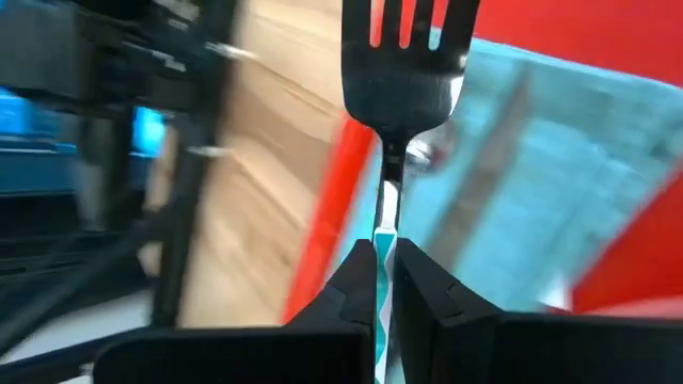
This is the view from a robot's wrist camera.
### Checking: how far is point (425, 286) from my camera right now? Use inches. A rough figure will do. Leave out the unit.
3

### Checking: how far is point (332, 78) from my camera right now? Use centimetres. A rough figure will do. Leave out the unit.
26

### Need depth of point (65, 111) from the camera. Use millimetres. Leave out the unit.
285

